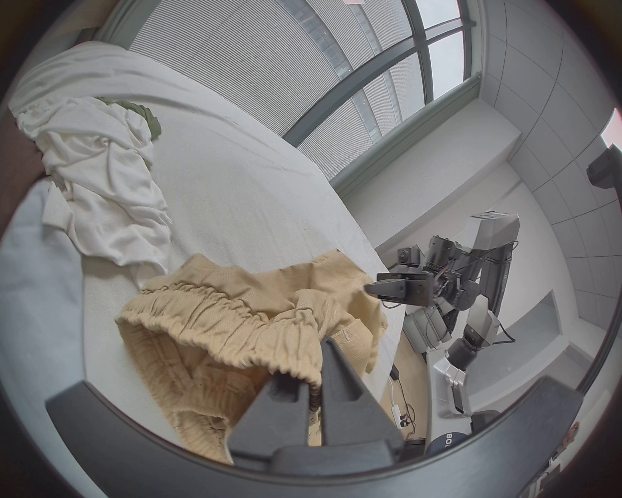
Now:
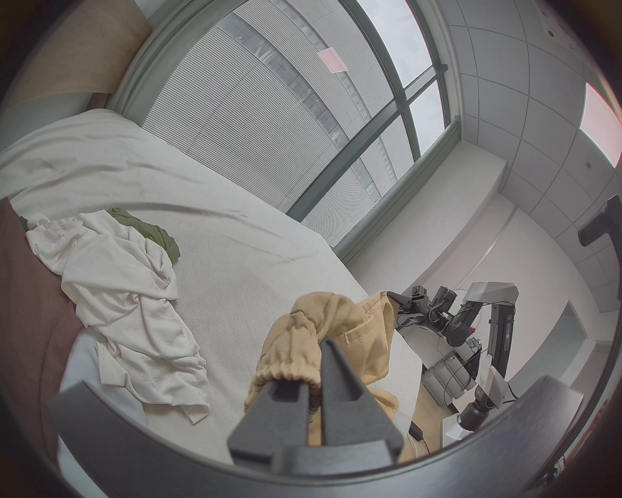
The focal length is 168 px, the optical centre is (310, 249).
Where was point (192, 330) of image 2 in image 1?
[163, 191]
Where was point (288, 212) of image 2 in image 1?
[282, 136]
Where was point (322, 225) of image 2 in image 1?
[318, 156]
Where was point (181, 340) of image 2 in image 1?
[146, 191]
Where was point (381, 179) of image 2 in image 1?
[384, 117]
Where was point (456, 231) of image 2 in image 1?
[456, 184]
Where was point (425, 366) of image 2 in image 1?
[406, 313]
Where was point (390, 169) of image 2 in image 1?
[396, 108]
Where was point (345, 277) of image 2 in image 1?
[338, 205]
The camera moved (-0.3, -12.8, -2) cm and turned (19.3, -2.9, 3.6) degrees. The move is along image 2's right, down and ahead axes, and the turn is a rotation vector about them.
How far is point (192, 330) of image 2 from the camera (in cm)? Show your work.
Same point in image 1: (163, 191)
Lens distortion: too large to triangulate
Depth by eye ≈ 21.8 cm
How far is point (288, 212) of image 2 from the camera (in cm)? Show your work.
Same point in image 1: (282, 136)
Lens distortion: too large to triangulate
Depth by eye ≈ 155.6 cm
